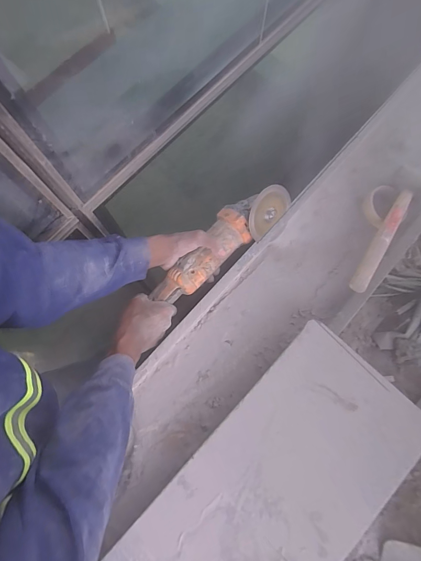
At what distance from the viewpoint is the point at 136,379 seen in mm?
540

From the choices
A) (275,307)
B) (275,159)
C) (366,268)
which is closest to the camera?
(366,268)

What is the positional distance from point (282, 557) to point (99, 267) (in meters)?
0.498

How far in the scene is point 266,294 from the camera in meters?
0.618

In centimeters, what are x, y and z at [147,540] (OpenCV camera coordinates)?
(-9.4, 38.9, 46.8)

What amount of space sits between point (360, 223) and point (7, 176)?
61.7cm

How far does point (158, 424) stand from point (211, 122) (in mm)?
621

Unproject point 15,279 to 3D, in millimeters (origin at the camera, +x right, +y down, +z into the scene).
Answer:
(-207, -1, 329)

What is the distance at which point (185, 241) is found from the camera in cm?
55.6

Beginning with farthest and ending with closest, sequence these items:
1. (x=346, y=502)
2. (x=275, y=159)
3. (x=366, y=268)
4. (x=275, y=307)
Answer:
1. (x=275, y=159)
2. (x=275, y=307)
3. (x=366, y=268)
4. (x=346, y=502)

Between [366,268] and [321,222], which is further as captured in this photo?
[321,222]

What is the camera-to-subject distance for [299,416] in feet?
1.662

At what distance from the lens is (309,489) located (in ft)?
1.560

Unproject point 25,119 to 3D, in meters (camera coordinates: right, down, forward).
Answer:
(-0.184, -0.160, 0.309)

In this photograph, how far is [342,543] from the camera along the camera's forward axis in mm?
461

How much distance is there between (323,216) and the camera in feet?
2.147

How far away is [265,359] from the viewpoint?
58.4 centimetres

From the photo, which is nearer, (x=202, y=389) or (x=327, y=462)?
(x=327, y=462)

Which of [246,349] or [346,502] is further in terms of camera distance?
[246,349]

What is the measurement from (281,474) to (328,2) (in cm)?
83.8

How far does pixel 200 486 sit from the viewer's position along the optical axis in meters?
0.485

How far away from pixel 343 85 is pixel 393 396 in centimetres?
61.3

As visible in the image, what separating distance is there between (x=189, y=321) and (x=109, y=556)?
1.201 feet
